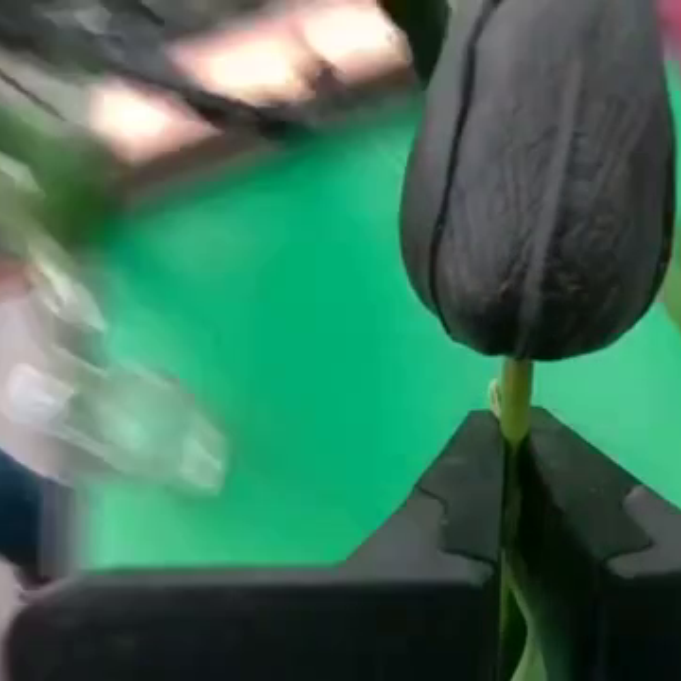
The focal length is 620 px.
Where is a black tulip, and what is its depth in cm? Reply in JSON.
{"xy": [540, 192], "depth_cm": 7.9}
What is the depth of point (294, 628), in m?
0.035
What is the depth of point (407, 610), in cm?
3.4
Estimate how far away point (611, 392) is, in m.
0.383
